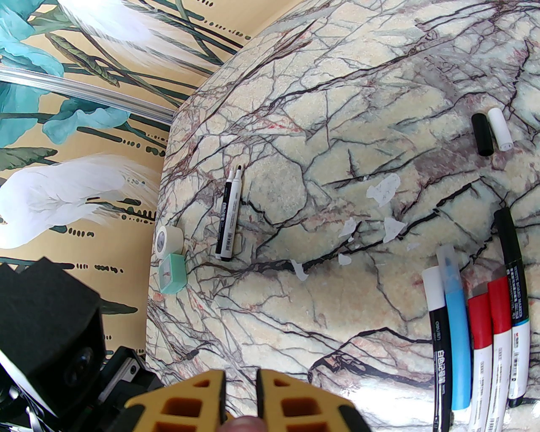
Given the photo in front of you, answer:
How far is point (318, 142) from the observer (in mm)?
300

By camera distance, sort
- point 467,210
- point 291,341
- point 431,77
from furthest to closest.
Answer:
1. point 291,341
2. point 431,77
3. point 467,210

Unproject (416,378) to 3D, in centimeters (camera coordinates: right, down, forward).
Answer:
(13.6, 12.5, 16.1)

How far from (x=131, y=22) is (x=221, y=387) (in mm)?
647

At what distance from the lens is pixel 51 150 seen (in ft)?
2.023

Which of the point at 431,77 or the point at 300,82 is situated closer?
the point at 431,77

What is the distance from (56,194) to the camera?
62.0 centimetres

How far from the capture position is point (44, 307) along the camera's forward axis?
68mm

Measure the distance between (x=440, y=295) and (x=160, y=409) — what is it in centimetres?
18.8

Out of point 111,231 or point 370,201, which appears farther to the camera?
point 111,231

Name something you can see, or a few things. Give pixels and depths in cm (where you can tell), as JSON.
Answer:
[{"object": "white cap", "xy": [499, 128]}, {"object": "smaller tape roll", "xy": [168, 240], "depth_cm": 52.3}, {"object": "mint-green box", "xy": [173, 274], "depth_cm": 49.0}, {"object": "loose black cap", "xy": [483, 136]}]

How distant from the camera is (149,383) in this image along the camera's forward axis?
0.474ft

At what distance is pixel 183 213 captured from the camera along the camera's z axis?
55.8 cm

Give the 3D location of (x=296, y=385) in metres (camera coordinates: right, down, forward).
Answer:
(0.015, 0.047, 0.069)

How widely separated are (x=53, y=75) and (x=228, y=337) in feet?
2.654

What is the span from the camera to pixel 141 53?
55.7cm

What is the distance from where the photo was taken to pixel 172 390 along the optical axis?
2.77 inches

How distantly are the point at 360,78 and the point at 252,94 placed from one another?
0.695 ft
